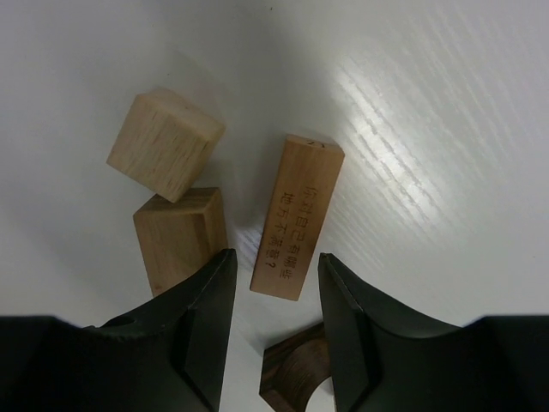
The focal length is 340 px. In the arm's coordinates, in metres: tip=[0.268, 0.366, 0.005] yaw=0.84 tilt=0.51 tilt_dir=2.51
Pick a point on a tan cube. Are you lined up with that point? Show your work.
Tan cube: pixel (166, 141)
Going straight down, the gripper lands at: (274, 255)
Gap right in the image ≈ -0.037 m
Gap up in the image ≈ 0.054 m
Image right, in the arm's axes = (cos(yaw), sin(yaw)) = (cos(0.84), sin(0.84)) = (0.667, 0.745)
Image up, in the arm's axes = (-sin(yaw), cos(yaw)) = (-0.745, 0.667)
Move = gap right × image right + gap up × image up = -0.037 × (0.667, 0.745) + 0.054 × (-0.745, 0.667) = (-0.065, 0.008) m
Goal = tip + move = (0.268, 0.366) + (-0.065, 0.008) = (0.203, 0.374) m
Distance to move = √((-0.065)² + 0.008²) = 0.065 m
Lined up (within 0.02 m)? 0.065 ≥ 0.02, so no
